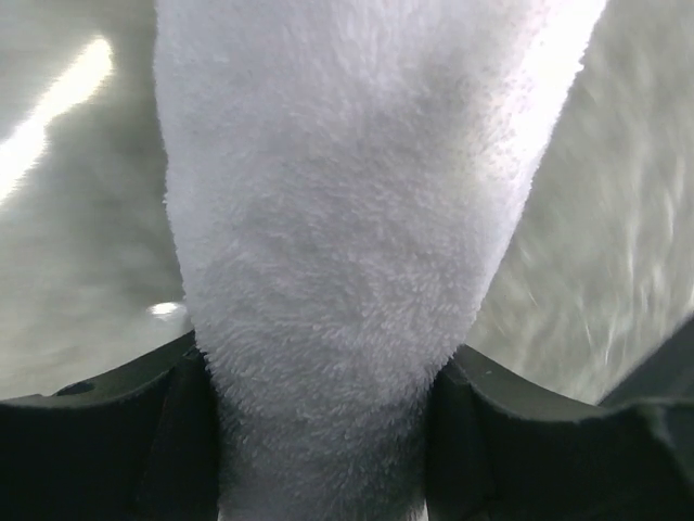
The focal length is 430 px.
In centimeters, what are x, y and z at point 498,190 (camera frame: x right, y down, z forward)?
(2.7, -1.3, 7.5)

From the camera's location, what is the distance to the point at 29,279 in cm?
13.5

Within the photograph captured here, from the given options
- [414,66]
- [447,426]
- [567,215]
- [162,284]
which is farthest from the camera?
[567,215]

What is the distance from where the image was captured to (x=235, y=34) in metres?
0.06

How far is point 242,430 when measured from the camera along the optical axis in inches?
3.58

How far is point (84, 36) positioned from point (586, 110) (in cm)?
18.9

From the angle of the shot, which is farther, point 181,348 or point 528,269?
point 528,269

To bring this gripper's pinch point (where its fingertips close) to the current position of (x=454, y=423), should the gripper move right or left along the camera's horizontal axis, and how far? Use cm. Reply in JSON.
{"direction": "right", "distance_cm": 2.7}

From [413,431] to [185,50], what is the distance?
0.09 m

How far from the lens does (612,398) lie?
0.968 ft

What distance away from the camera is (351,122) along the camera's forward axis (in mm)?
64

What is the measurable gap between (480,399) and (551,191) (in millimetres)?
156

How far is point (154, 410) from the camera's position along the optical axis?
0.243 feet

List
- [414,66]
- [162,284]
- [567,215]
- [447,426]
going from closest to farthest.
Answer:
[414,66]
[447,426]
[162,284]
[567,215]

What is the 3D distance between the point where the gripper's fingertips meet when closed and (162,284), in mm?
60

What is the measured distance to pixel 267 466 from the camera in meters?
0.09

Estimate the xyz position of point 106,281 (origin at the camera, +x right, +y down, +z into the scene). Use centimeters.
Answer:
(-8.1, 0.6, 14.3)

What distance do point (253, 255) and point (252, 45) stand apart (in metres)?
0.03

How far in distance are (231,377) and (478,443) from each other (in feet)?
0.16

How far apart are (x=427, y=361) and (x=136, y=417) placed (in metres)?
0.05

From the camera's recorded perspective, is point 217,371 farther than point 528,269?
No

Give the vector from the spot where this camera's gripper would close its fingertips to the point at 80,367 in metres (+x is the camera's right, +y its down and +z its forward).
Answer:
(-0.090, 0.020, 0.003)

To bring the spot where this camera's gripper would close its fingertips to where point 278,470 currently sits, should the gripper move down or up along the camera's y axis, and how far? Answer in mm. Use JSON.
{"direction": "down", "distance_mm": 27}

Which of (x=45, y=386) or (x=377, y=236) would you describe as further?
(x=45, y=386)

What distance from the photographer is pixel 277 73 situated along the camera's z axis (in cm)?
6.3

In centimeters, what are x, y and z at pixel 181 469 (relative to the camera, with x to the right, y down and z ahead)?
(-3.3, 4.2, 8.5)

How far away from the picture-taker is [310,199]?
6.9cm
